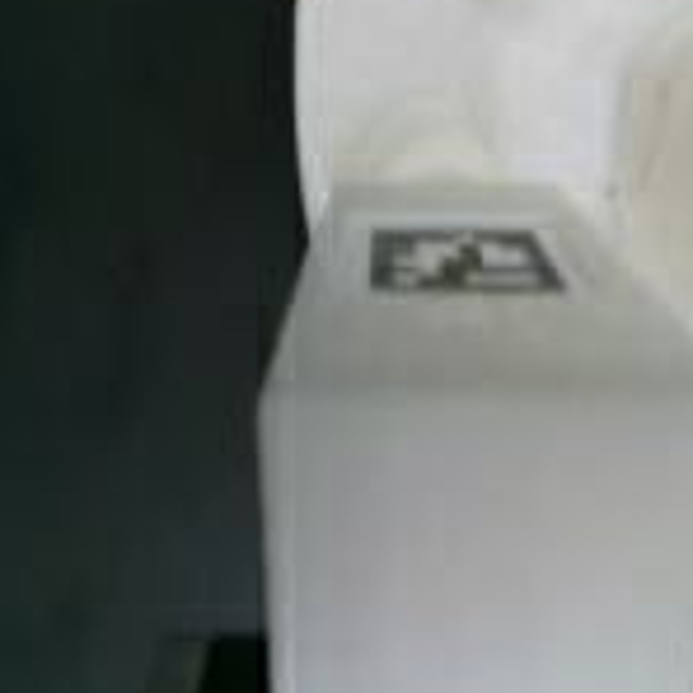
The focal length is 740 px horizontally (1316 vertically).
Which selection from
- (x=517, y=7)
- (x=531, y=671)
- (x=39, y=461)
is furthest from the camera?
(x=39, y=461)

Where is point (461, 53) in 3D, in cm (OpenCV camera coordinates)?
(2.3, -3.3, 14.6)

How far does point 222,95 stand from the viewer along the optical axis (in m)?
0.154

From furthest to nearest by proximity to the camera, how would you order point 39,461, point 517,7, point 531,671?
1. point 39,461
2. point 517,7
3. point 531,671

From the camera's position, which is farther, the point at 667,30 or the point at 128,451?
the point at 128,451

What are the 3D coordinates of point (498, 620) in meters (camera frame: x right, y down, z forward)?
(0.013, 0.014, 0.065)

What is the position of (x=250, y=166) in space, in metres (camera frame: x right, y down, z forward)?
(-0.020, -0.021, 0.157)

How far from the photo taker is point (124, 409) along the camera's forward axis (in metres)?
0.166

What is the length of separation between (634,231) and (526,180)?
0.027 m

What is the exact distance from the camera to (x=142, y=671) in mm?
180

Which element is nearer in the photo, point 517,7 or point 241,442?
point 517,7

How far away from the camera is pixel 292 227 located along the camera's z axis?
161 millimetres

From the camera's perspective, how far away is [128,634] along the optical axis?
0.582 ft

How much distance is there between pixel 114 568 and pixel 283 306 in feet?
0.168

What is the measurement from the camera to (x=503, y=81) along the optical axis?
0.148 meters

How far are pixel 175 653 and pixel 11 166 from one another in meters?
0.092

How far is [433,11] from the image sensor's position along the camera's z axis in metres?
0.144

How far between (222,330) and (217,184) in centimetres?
1.8

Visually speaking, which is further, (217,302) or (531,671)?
(217,302)

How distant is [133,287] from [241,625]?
52 millimetres

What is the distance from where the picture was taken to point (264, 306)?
164 millimetres

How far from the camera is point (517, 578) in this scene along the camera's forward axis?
0.064 meters

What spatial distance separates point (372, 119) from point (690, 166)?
60 mm
